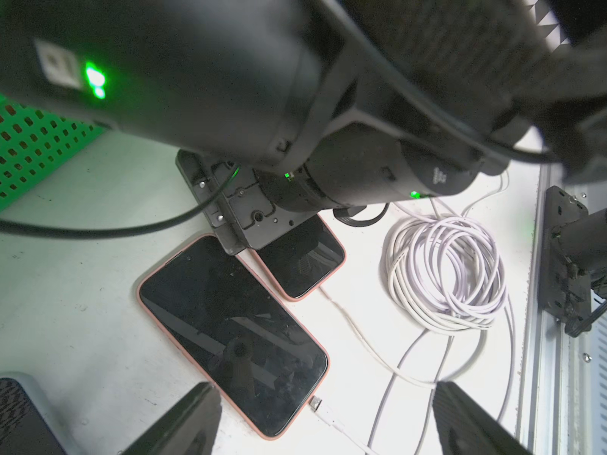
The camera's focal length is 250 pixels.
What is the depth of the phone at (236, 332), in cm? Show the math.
Actual size ≈ 14.8 cm
Opposite edges: (169, 260), (303, 405)
Size in the image = √((303 - 169)² + (405 - 260)²) = 197 px
Depth = focal length × actual size / size in the image = 250 × 14.8 / 197 = 18.8 cm
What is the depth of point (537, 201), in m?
0.367
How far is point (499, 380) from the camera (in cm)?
25.4
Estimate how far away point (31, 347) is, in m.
0.168
